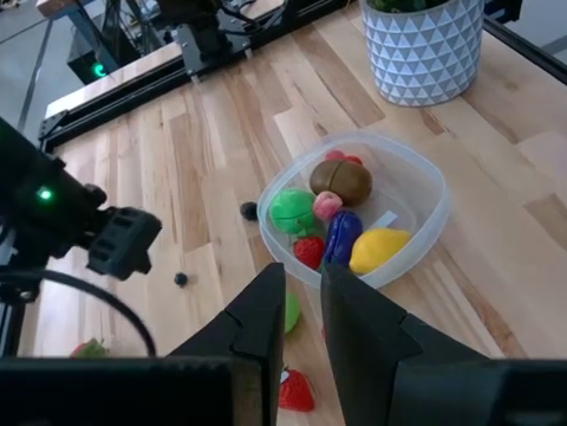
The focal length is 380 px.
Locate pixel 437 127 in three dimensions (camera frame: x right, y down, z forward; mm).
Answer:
(182, -102, 458)

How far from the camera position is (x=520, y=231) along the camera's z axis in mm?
355

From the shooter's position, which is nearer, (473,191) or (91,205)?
(91,205)

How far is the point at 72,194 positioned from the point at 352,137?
0.327 m

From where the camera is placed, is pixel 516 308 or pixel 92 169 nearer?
pixel 516 308

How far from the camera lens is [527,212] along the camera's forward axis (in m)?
0.364

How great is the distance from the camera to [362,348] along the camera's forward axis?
73 millimetres

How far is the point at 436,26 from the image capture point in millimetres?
398

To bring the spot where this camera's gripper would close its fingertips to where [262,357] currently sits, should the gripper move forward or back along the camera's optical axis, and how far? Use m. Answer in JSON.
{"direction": "back", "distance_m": 0.052}

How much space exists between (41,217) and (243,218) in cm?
24.1

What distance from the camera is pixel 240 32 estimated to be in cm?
67.5

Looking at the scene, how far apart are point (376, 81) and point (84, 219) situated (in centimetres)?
39.2

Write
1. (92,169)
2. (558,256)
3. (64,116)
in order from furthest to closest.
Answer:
1. (64,116)
2. (92,169)
3. (558,256)

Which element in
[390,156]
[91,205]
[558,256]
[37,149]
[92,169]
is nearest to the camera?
[37,149]

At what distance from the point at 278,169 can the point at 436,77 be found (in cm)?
21.7

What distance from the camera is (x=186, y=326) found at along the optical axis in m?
0.406

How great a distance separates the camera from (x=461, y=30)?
1.335 feet

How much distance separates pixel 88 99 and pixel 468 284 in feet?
2.498

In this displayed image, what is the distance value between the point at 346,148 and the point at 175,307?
0.920 ft

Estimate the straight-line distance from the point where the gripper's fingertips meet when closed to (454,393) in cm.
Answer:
6.6

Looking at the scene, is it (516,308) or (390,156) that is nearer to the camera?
(516,308)

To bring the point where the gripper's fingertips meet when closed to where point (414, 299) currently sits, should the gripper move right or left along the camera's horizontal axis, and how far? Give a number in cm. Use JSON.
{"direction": "right", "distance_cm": 11.1}

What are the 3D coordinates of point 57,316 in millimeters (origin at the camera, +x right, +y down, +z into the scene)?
(-284, 130, 469)

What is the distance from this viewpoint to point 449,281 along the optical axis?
1.146 feet

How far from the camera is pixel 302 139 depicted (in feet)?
1.702

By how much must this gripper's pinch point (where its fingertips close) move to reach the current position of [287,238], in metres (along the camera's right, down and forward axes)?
(-0.004, 0.006, 0.289)

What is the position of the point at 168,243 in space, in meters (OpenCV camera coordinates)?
(-0.147, 0.038, 0.483)
